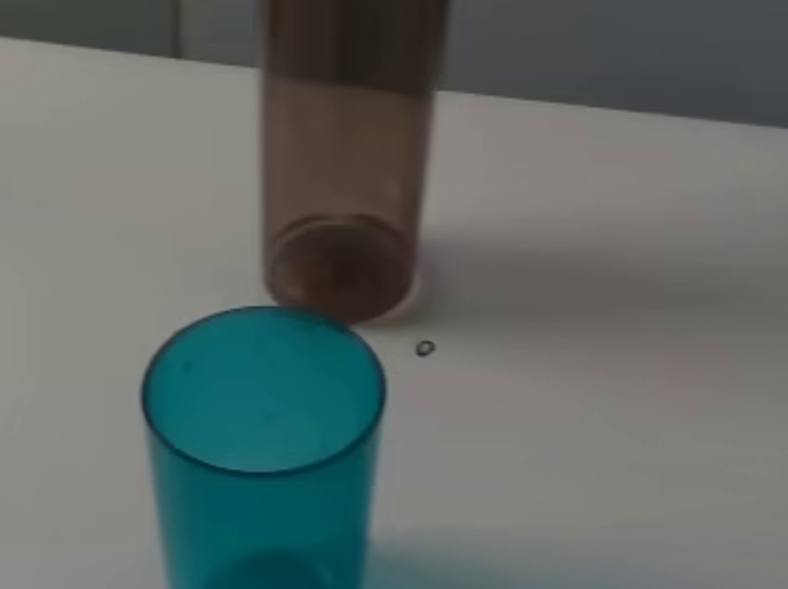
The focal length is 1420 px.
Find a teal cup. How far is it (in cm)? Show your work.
Location: (260, 484)
Endpoints: (155, 484), (370, 484)
Span in pixels = 370 - 155 = 215 px
Real span ≈ 6.1 cm
Depth = focal length * real span / span in pixels = 1420 * 6.1 / 215 = 40.3 cm
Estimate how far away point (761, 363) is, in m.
0.54
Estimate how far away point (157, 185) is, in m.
0.62
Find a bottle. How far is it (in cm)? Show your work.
Location: (351, 122)
Endpoints: (263, 125), (431, 125)
Span in pixels = 431 - 263 = 168 px
Real span ≈ 6.2 cm
Depth = focal length * real span / span in pixels = 1420 * 6.2 / 168 = 52.4 cm
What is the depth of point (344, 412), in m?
0.43
